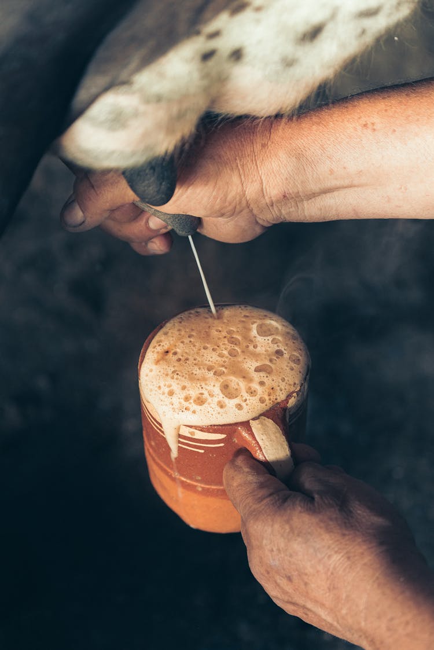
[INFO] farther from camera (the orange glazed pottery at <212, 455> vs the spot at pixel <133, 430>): the spot at pixel <133, 430>
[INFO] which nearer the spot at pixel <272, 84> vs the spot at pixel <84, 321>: the spot at pixel <272, 84>
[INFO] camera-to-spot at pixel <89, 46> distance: 35.1 centimeters
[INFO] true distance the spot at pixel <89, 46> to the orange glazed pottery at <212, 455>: 21.5 centimeters
